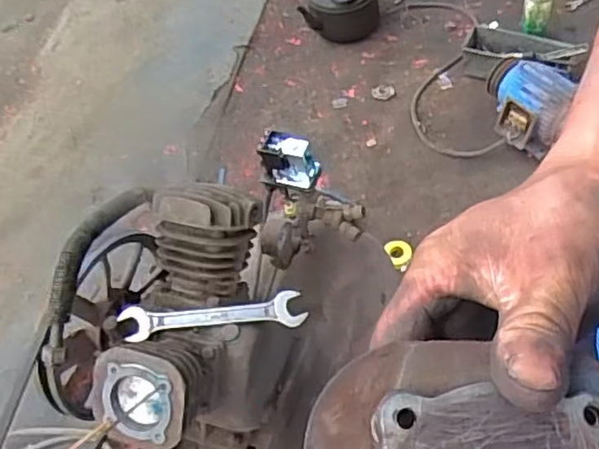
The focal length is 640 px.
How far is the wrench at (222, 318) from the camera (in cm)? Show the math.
Edge pixels: (119, 329), (307, 312)
Actual size across the view ~ 23.5 cm
Size in the image = sqrt((307 - 119)**2 + (329 - 312)**2) = 189 px
Distance from the camera = focal length * actual size / size in the image = 640 * 23.5 / 189 = 79.6 cm
